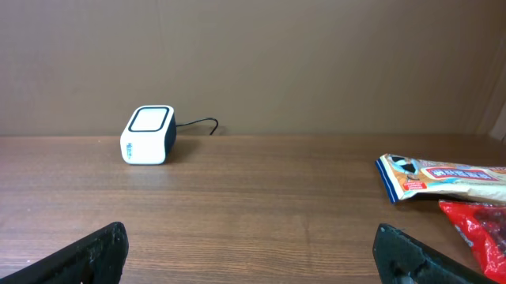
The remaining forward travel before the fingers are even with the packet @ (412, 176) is 27.3 cm.
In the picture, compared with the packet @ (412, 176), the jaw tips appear lower.
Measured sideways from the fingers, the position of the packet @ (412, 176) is 25.3 cm right.
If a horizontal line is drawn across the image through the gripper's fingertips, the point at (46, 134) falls above it.
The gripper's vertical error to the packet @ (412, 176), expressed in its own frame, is 14.6 cm down.
